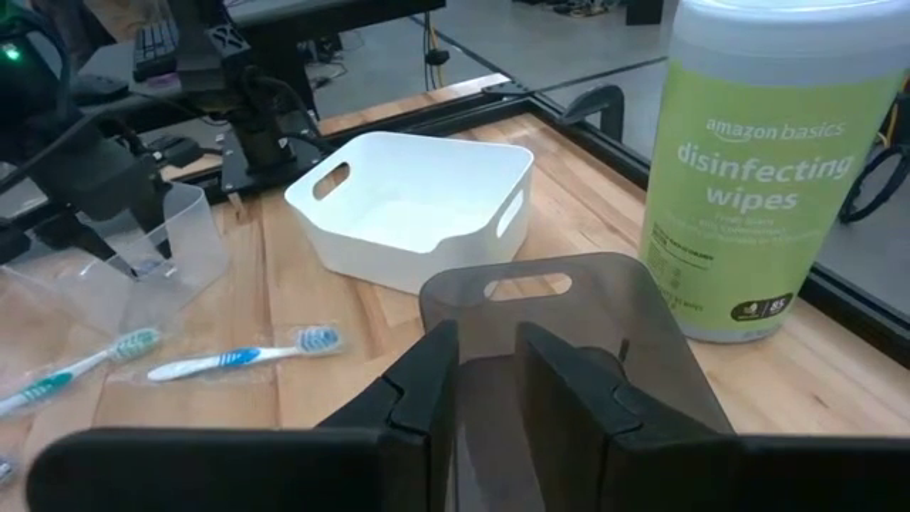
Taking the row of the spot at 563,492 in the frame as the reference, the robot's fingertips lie above it.
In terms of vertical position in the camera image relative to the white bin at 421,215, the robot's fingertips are further down.
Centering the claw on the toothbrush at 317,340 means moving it 11.4cm to the left and 12.9cm down.
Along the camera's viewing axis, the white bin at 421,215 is 48.6cm out.
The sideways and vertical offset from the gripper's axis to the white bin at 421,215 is 4.2cm to the left and 7.3cm down.
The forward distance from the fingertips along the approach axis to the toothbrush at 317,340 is 21.5cm.
